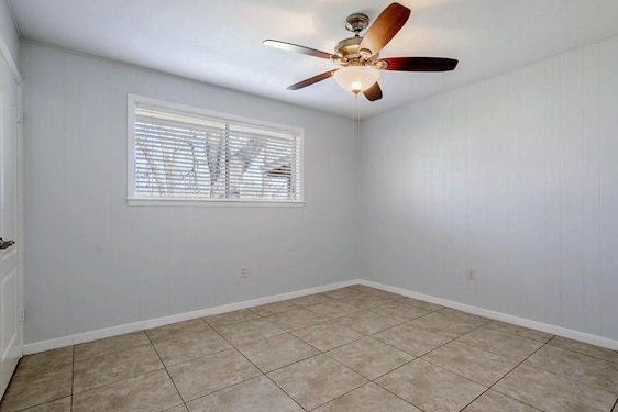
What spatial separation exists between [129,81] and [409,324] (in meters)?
3.54

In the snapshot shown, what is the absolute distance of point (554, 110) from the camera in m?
2.77

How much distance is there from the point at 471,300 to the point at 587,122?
6.59ft

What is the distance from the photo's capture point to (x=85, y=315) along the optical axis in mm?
2786

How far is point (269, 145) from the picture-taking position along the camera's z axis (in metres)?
3.96

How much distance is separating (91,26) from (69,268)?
1.92 m

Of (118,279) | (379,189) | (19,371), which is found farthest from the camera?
(379,189)

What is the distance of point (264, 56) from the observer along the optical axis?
9.28 ft

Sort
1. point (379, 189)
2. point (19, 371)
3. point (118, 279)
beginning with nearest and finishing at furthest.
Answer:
point (19, 371) → point (118, 279) → point (379, 189)

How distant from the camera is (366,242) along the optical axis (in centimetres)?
468

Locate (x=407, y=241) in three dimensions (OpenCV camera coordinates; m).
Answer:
(1.30, 0.47, 4.09)

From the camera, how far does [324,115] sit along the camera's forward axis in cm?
446

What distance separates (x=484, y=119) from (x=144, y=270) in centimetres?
377

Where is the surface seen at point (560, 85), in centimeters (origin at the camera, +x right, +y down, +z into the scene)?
(224, -108, 273)

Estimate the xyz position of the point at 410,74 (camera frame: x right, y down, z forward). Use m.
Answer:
(1.03, -1.33, 3.16)

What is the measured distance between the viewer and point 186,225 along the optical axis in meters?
3.31

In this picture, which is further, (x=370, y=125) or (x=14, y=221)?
(x=370, y=125)

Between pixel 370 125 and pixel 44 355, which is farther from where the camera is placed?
pixel 370 125

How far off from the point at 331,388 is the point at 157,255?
2.10m

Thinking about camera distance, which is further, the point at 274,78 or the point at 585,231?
the point at 274,78

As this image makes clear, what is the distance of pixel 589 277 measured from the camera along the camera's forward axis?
2556 mm

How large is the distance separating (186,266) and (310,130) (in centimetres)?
232

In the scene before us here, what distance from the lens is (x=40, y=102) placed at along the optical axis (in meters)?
2.66
